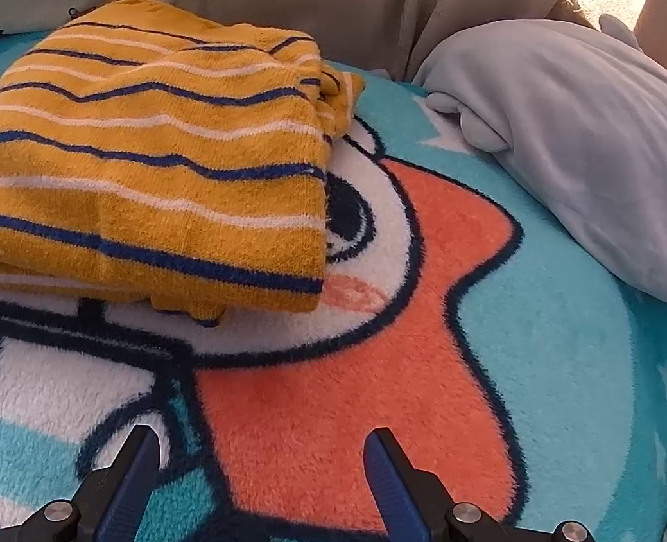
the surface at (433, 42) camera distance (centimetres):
37.4
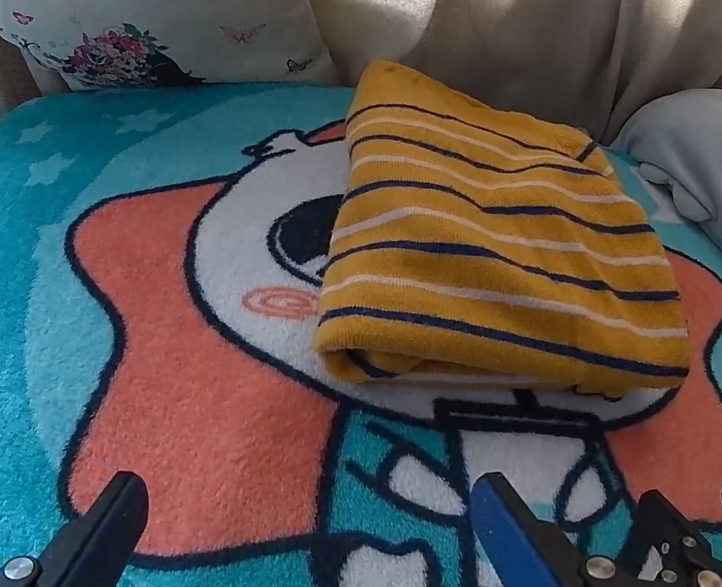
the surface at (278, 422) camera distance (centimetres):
20.3
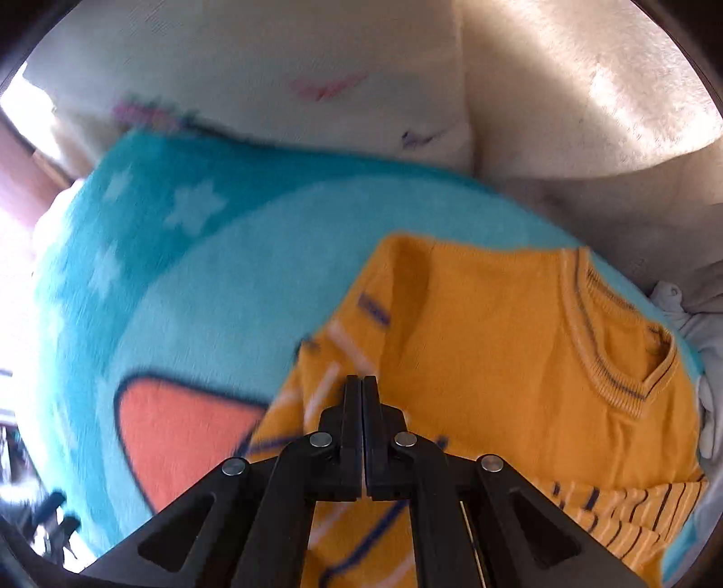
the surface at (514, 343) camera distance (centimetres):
13.8
